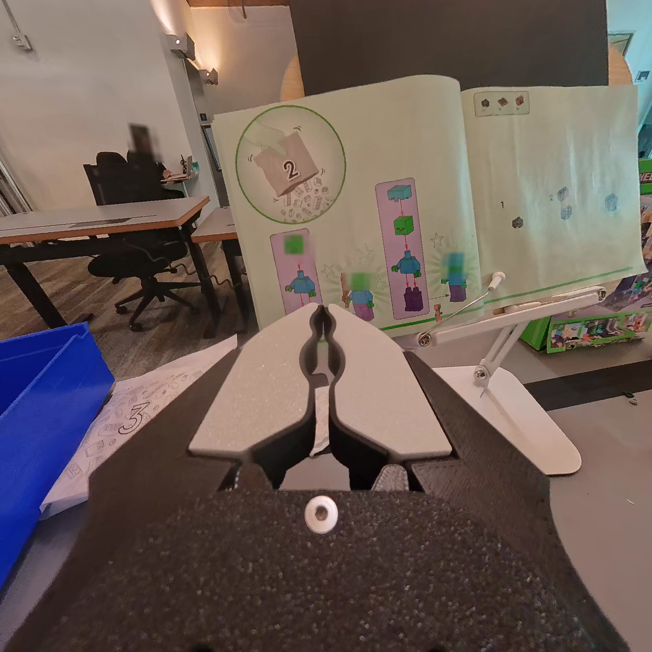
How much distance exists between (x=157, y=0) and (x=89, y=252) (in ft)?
12.619

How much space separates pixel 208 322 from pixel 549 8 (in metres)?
2.023

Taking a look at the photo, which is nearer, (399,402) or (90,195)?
(399,402)

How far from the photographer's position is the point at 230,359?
9.0 cm

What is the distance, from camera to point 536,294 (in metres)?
0.248

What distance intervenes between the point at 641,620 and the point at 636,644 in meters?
0.018

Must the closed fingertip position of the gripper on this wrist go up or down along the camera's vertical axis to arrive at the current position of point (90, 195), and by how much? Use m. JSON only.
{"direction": "up", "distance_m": 1.769}

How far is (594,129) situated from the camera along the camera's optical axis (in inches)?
9.70

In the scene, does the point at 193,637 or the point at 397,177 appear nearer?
the point at 193,637

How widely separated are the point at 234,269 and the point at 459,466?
1.893 meters

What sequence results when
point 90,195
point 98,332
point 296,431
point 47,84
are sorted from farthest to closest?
point 90,195
point 47,84
point 98,332
point 296,431

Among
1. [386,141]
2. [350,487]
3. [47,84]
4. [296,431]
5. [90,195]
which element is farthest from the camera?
[90,195]

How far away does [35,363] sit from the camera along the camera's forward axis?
1.269 ft

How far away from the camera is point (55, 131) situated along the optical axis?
3319 millimetres

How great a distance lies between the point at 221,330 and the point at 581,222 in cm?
186.3

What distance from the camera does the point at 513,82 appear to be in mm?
222

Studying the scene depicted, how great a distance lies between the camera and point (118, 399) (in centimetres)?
38.3

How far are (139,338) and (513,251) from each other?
2145 mm

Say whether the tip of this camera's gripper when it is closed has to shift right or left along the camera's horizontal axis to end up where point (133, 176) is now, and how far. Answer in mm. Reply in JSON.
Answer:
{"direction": "left", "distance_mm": 1384}

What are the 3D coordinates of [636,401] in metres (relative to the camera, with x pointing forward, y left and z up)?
(0.354, -0.402, -0.097)

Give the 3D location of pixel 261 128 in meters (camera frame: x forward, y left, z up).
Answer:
(0.186, 0.044, 0.134)

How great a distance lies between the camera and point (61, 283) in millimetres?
2775

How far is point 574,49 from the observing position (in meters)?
0.234

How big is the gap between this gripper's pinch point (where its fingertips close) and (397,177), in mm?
123

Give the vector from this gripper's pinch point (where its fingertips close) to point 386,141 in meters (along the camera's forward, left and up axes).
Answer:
(0.048, -0.044, 0.121)

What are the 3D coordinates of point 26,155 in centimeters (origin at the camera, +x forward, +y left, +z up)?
(339.1, 370.7, 211.6)

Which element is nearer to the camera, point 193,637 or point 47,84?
point 193,637
